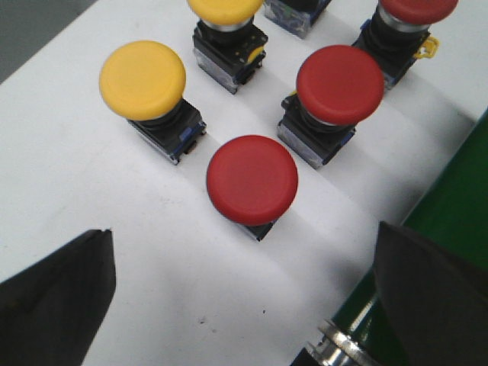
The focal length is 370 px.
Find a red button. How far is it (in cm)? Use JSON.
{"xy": [252, 173], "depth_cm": 15.3}
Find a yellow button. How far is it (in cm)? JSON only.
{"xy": [142, 76], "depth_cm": 16.5}
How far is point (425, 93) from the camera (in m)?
0.24
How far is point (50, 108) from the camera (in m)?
0.24
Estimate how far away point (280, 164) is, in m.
0.15
